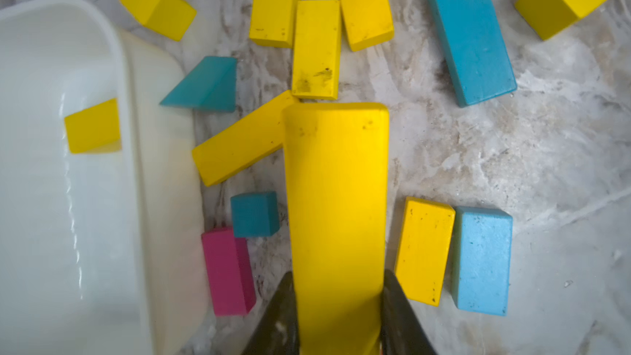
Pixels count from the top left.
In camera terms, the target is the yellow bar at 318,19: what left/right, up/down and forward/back move should the small teal cube at 255,207 make to get there? Measure in centimeters. Right 4.6 centimetres / up 12.2 centimetres / back 0.9 centimetres.
The small teal cube at 255,207 narrower than 1.7 centimetres? No.
